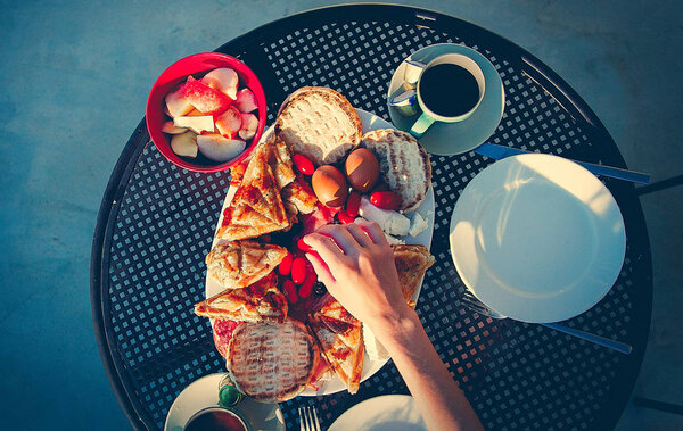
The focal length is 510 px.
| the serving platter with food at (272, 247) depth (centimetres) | 59.0 |
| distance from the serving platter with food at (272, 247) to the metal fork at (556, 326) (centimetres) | 36.0 |
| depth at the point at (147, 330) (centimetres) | 66.0 |
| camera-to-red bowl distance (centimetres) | 61.6 |
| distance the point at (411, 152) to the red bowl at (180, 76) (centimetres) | 29.5 |
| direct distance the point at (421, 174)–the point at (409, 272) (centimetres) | 11.6 |
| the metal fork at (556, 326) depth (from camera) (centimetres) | 62.3 |
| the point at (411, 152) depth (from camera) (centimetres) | 59.6 |
